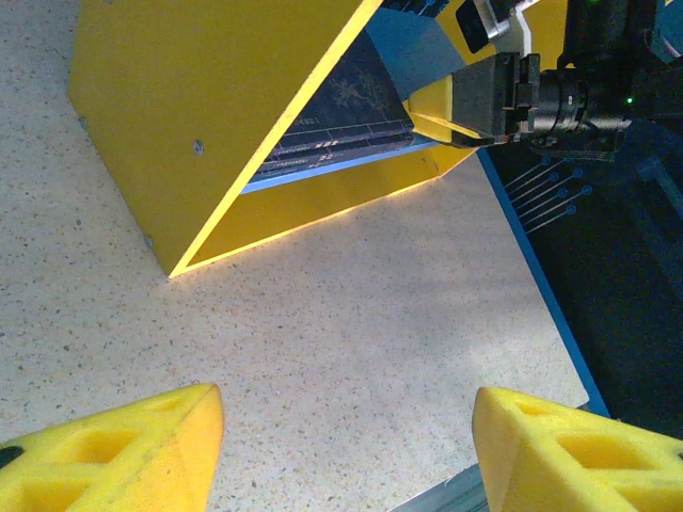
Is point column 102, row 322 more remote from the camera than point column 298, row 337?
no
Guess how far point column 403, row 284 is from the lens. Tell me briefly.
Looking through the camera, point column 403, row 284 is about 21 in away.
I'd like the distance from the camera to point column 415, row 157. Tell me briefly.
The range from the camera to point column 415, row 157 is 27 in.
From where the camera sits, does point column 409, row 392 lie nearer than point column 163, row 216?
no
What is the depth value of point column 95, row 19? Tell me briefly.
Point column 95, row 19 sits 12 in from the camera.
